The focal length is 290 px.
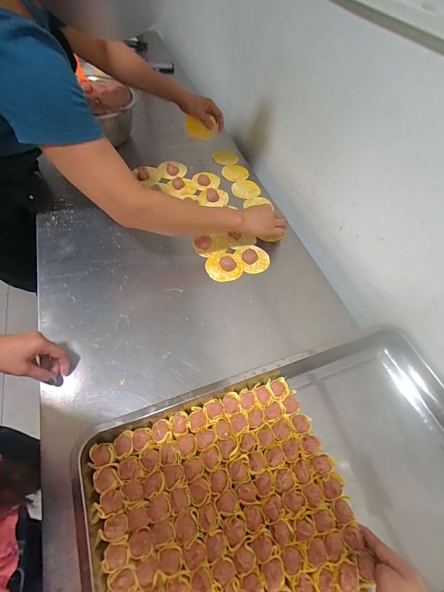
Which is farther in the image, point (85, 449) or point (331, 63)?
point (331, 63)

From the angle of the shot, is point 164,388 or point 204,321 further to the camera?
point 204,321

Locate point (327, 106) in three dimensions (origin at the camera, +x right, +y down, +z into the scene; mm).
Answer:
(219, -394, 610)

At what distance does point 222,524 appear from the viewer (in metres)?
0.383

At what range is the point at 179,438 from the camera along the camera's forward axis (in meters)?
0.436

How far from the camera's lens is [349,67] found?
0.521 meters

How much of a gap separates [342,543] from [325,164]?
67.8 centimetres

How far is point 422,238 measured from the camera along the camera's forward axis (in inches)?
19.00

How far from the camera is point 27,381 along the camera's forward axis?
1.188 meters

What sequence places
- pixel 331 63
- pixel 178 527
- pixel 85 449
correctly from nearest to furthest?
1. pixel 178 527
2. pixel 85 449
3. pixel 331 63

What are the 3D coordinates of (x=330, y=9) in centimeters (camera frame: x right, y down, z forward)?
(19.2, -50.7, 51.9)

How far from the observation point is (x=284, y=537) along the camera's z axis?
1.240 ft

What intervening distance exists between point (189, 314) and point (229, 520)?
0.339 metres

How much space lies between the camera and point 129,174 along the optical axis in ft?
1.771

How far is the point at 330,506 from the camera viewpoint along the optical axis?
405 millimetres

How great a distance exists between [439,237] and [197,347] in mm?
437

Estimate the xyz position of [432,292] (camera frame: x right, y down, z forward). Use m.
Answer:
(0.351, -0.005, 0.488)

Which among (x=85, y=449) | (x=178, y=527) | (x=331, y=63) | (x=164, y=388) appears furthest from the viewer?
(x=331, y=63)

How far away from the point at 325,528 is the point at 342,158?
0.643 meters

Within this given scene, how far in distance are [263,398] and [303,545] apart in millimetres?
189

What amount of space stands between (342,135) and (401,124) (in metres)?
0.141

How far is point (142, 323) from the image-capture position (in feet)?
1.882

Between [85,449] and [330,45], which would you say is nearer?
[85,449]
